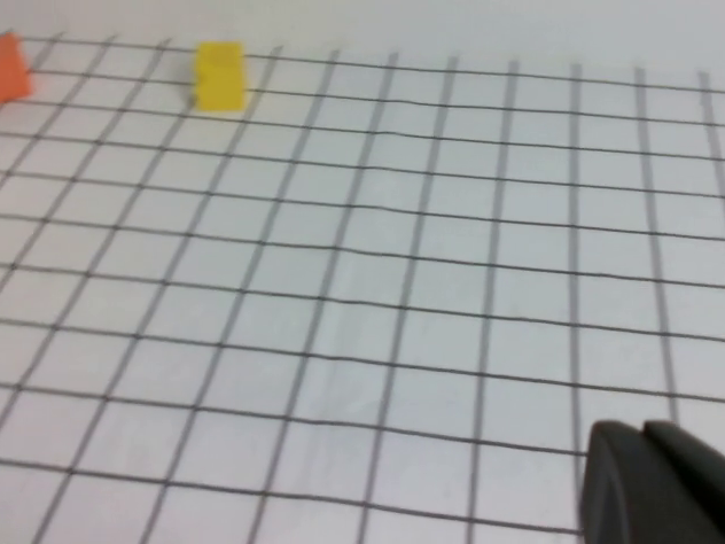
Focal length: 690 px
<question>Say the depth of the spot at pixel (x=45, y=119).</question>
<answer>I'd estimate 48.9 centimeters.</answer>
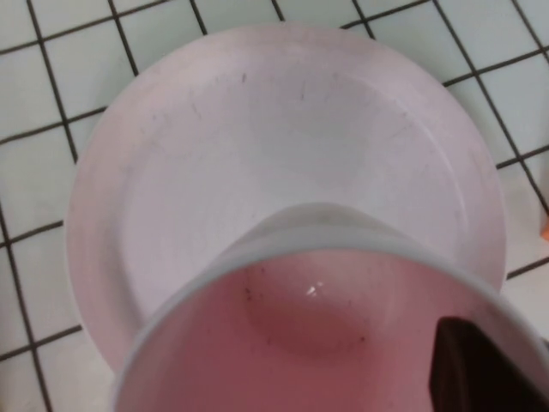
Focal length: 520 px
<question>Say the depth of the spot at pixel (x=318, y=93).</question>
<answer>I'd estimate 30.3 centimeters.</answer>
